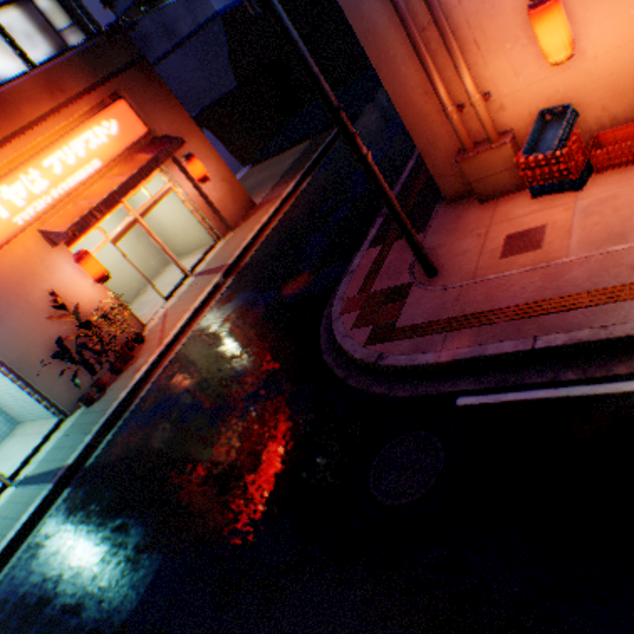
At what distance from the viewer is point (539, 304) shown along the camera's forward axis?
697 centimetres

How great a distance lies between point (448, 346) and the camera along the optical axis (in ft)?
24.4

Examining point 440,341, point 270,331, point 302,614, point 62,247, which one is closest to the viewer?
point 302,614

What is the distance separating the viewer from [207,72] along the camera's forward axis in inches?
905

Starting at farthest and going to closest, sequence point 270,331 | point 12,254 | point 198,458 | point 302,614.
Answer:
point 12,254
point 270,331
point 198,458
point 302,614

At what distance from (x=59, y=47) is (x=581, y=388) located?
16739mm

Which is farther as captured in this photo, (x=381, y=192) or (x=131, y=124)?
(x=131, y=124)

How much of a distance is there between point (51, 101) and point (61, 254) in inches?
161

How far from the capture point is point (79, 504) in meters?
10.9

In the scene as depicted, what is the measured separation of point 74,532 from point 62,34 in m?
13.8

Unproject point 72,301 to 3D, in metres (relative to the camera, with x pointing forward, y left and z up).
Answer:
(14.65, 6.29, 0.43)

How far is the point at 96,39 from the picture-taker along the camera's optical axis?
1630 cm

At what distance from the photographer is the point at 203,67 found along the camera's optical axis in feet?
75.0

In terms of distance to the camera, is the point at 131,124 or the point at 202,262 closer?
the point at 131,124

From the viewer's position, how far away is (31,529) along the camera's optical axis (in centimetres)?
1120

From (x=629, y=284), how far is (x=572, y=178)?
274 centimetres

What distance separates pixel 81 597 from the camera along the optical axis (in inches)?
336

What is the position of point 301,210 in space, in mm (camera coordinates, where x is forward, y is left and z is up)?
(16998, 434, 3375)

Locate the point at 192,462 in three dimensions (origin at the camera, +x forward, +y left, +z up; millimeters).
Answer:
(9588, 2124, -2511)

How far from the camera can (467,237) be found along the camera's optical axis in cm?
939

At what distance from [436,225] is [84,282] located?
9.71 m

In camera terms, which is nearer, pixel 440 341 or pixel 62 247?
pixel 440 341

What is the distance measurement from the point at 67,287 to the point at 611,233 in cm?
1291
